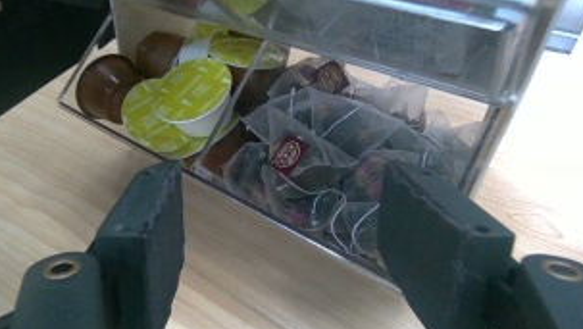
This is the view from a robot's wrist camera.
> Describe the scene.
A clear plastic organizer sits on a light wooden surface, with brown and white capsules with green lids on the left and mesh tea bags on the right. Two dark gripper fingers reach in from the bottom corners of the view.
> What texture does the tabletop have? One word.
Woodgrain
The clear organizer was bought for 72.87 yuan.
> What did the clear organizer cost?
72.87 yuan
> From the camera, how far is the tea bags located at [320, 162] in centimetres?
21.7
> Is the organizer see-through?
Yes, it's clear.
